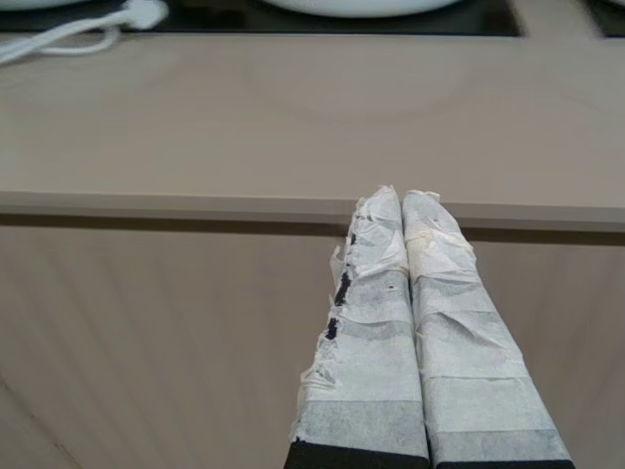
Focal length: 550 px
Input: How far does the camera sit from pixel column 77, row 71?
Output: 567 mm
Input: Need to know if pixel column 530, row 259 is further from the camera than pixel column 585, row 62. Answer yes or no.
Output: No
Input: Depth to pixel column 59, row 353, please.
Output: 586 mm
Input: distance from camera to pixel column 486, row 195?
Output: 401 mm
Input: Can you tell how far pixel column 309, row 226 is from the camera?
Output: 433 mm
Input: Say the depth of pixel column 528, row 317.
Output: 468 mm
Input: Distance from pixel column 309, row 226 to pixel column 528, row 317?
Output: 211 mm
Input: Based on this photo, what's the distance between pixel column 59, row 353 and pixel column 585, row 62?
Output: 610 mm
